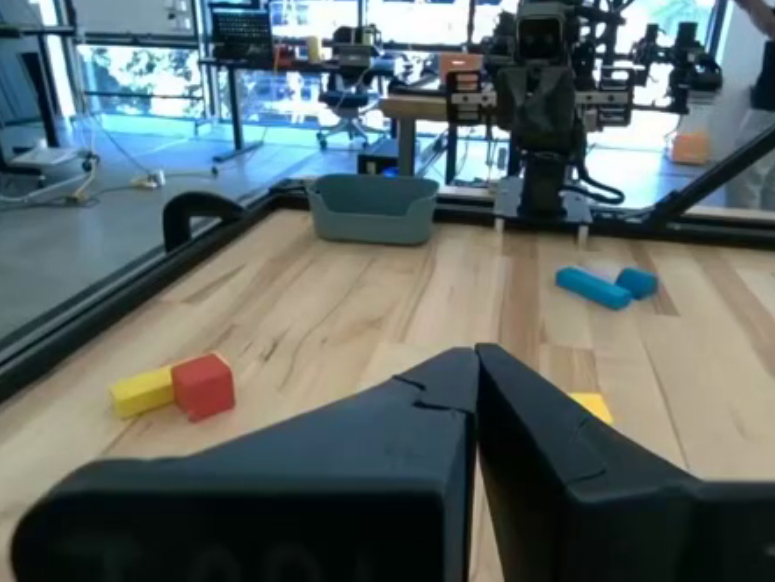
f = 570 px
How far forward along the approach axis does the red cube at (204,377) sit relative to the gripper's fingertips? Reply in plain English.
Close to 22.7 cm.

How far does the yellow block at (141,391) sit to either side of the jaws? Reply in plain English.
From here, 19.4 cm left.

Going 52 cm along the direction the fingers point: short of the yellow block at (141,391) still?
nope

From the camera's perspective on the wrist, up or down to point at the yellow block at (141,391)? Reply in plain English.
I'd say down.

